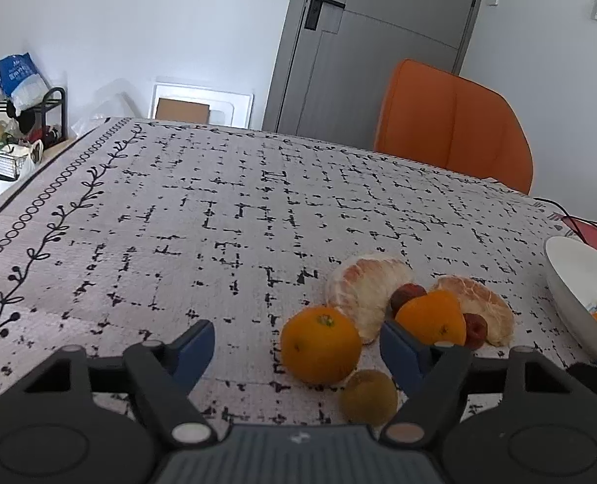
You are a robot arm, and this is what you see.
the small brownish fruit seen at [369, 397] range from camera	148mm.
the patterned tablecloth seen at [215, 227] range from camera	257mm.
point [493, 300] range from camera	232mm.
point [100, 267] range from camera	194mm.
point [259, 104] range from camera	1600mm.
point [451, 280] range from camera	246mm.
